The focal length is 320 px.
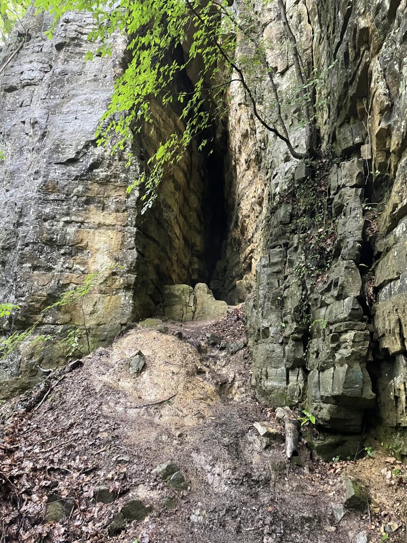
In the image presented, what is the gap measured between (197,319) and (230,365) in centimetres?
360

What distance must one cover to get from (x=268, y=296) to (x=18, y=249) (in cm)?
695

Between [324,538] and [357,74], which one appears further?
[357,74]

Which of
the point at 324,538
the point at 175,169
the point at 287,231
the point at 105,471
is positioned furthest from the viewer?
the point at 175,169

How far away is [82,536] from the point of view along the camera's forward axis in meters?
3.77

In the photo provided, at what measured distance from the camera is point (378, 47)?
4.91m

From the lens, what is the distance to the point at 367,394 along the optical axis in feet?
14.1

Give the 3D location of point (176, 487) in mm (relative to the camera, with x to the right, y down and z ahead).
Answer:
(-363, 2869, 4258)

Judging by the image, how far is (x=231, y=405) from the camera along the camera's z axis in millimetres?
6082

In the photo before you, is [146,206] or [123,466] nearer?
[123,466]

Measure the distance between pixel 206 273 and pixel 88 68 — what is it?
30.7 ft

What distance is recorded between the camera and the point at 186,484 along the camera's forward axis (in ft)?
14.2

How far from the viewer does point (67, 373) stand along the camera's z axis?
24.3 ft

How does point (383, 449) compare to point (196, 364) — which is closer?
point (383, 449)

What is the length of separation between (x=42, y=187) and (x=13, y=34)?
822cm

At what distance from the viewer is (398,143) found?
14.2 feet

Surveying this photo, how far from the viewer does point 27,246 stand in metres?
8.93

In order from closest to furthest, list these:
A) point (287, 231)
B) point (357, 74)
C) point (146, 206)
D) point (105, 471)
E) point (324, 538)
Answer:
point (324, 538), point (105, 471), point (357, 74), point (287, 231), point (146, 206)

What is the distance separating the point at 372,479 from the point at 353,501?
1.32ft

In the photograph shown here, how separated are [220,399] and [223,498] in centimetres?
223

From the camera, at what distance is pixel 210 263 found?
1606 centimetres

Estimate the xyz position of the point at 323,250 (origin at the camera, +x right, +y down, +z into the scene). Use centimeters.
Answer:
(222, -39, 592)

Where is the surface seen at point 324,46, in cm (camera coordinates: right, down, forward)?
(273, -510, 727)
